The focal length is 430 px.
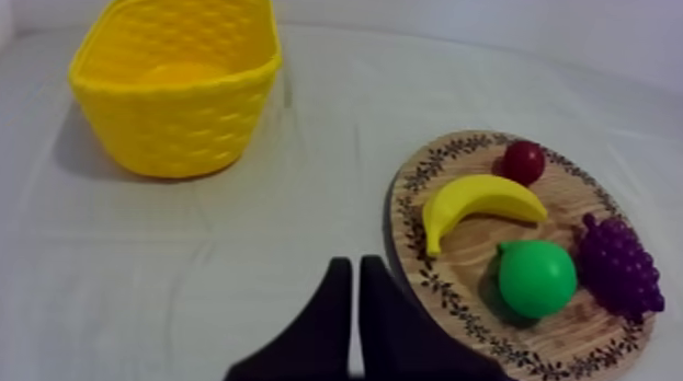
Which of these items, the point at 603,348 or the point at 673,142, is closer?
the point at 603,348

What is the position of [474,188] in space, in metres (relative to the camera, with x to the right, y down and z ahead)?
(0.127, -0.002, 0.394)

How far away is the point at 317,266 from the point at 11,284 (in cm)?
28.1

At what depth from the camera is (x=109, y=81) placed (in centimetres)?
40.0

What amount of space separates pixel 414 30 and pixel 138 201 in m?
0.530

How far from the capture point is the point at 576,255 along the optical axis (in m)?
0.397

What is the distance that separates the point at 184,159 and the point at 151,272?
10.4cm

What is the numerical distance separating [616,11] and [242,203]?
79.6 centimetres

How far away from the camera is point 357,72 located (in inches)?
22.93

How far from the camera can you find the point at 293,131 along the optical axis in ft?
1.560

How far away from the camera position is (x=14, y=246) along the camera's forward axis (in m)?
0.308

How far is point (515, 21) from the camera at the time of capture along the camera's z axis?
0.682 m

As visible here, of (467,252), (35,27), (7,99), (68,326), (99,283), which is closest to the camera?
(68,326)

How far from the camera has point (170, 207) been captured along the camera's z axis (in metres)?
0.374

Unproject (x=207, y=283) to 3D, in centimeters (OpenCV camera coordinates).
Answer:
(-10.8, 7.5, 32.6)

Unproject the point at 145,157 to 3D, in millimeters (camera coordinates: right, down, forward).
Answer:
(-175, -30, 350)

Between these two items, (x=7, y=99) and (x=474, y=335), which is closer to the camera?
(x=474, y=335)

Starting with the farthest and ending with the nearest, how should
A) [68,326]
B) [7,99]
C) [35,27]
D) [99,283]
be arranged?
1. [35,27]
2. [7,99]
3. [99,283]
4. [68,326]

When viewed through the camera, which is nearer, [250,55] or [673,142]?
[250,55]

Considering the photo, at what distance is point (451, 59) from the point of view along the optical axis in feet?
2.151

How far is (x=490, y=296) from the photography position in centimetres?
35.4

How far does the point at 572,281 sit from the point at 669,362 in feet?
0.572

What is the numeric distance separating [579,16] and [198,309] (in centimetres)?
80.5
